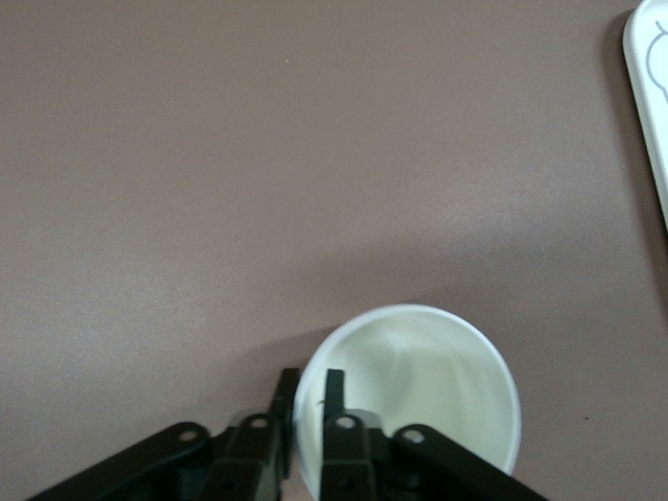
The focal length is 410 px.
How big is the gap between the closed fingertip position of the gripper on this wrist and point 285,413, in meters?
0.037

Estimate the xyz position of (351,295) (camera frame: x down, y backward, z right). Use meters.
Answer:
(0.022, -0.220, 0.008)

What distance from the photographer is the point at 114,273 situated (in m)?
0.212

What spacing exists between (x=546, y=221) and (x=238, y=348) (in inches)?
7.35

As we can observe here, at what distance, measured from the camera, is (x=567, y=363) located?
0.225 metres

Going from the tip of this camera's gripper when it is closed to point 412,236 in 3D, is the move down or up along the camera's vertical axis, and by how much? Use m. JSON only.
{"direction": "up", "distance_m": 0.073}

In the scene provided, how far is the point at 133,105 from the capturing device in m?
0.221

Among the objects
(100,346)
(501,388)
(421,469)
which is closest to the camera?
(421,469)

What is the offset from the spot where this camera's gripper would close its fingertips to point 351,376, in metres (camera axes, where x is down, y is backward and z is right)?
(0.000, -0.045, 0.018)

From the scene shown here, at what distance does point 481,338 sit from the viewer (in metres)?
0.158

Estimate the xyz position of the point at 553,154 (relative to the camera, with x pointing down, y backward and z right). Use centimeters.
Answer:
(-5.9, -23.7, 12.7)

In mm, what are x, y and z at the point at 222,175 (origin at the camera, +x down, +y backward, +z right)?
(-43, -221, -63)

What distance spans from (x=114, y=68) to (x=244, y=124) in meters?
0.078

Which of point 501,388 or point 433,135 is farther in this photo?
point 433,135

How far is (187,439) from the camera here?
0.109 metres

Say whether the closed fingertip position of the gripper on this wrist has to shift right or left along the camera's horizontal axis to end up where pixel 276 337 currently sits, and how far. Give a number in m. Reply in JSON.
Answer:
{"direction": "left", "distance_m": 0.022}

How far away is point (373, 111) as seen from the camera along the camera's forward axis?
0.231 metres

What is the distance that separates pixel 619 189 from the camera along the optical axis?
237 mm

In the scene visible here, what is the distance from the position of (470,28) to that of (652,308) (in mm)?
196

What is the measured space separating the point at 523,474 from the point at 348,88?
23.5cm

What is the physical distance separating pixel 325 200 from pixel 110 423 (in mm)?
160

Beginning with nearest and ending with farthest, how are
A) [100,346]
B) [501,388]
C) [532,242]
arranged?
[501,388]
[100,346]
[532,242]

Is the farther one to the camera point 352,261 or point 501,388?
point 352,261

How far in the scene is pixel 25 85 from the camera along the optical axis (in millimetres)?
217

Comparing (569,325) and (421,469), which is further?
(569,325)

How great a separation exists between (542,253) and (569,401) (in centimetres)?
8.4

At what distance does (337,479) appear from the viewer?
8.8 cm
